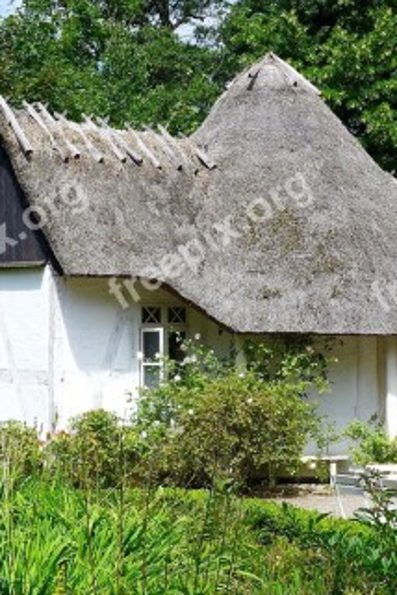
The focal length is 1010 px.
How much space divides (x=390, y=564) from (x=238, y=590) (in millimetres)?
1070

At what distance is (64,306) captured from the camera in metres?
15.5

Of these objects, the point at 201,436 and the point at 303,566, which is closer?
the point at 303,566

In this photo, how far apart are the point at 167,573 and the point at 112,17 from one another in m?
31.4

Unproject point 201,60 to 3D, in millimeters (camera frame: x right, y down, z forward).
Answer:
(101, -7834, 33465)

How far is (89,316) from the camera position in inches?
618

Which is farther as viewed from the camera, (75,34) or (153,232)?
(75,34)

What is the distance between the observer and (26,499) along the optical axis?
8150mm

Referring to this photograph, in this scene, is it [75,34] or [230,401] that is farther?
[75,34]

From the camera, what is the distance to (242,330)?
15.2 m

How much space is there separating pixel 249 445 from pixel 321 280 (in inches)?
128

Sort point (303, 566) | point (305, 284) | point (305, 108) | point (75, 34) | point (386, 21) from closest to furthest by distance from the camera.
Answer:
point (303, 566) < point (305, 284) < point (305, 108) < point (386, 21) < point (75, 34)

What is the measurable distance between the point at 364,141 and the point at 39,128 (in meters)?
11.1

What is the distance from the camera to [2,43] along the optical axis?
71.8 ft

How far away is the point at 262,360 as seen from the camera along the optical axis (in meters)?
15.7

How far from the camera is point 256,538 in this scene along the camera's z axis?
8306mm

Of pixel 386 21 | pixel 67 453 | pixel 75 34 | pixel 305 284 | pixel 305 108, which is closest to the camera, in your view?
pixel 67 453

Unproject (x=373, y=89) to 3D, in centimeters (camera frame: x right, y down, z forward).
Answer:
(442, -524, 2530)

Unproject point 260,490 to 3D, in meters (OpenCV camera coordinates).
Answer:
(0.93, 2.88, 14.98)

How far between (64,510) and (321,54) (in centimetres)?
2033

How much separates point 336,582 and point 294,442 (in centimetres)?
765

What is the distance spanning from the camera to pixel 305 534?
8.03 metres

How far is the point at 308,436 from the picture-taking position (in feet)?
51.3
